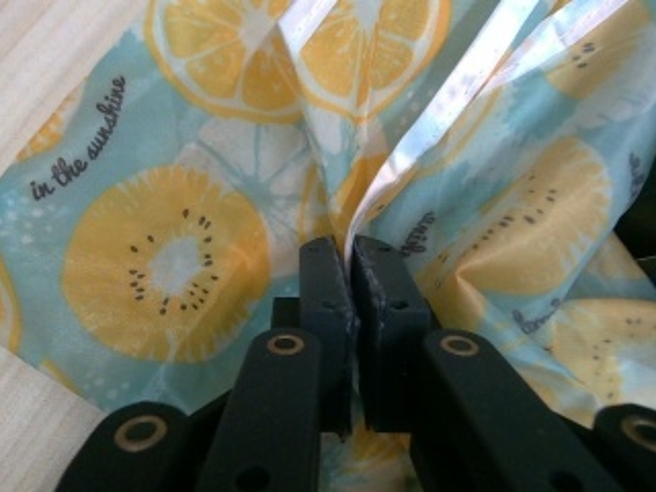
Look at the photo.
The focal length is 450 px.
Input: Do you have the bag in sight? Answer in JSON.
Output: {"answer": true}
Input: how far is it point (58, 300) to point (427, 167)
Give it in cm. Answer in JSON.
Output: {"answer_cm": 9.4}
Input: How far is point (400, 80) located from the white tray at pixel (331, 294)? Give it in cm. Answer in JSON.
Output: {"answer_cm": null}
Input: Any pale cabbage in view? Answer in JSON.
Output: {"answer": false}
